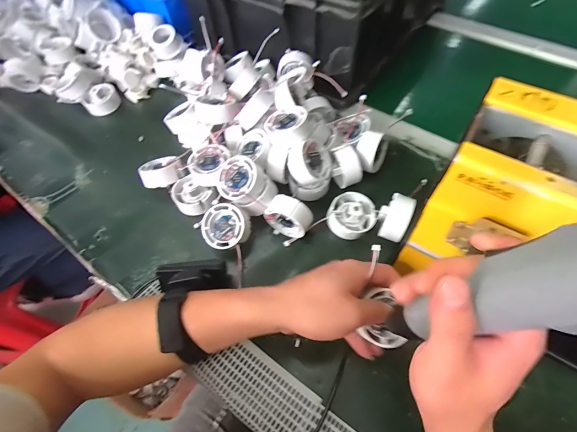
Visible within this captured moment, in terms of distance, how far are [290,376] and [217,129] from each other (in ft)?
1.052

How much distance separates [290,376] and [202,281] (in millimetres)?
130

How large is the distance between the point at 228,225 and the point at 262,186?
6.4 centimetres

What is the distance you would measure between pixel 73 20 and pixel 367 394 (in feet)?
2.547

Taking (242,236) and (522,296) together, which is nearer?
(522,296)

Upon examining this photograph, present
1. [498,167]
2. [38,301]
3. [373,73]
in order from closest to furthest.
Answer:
[498,167]
[373,73]
[38,301]

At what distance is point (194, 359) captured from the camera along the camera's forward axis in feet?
0.949

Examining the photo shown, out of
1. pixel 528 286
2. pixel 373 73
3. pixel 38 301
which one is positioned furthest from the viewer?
pixel 38 301

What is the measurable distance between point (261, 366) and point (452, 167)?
0.263m

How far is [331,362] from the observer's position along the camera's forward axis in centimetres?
31.2

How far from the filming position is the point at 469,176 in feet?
0.865

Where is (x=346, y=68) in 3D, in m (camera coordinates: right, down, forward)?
(0.085, -0.217, 0.451)

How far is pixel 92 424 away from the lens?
0.964 meters

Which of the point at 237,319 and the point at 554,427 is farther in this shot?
the point at 554,427

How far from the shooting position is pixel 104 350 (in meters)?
0.273

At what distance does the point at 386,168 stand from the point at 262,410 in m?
0.335

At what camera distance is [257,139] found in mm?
409

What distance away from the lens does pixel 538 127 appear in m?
0.284

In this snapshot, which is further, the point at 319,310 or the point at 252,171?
the point at 252,171

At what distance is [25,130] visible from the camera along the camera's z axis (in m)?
0.590

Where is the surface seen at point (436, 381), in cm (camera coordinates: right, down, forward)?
(8.4, 9.5, 17.6)

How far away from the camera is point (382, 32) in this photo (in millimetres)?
488

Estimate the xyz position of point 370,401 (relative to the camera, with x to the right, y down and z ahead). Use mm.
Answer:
(79, 179, 296)
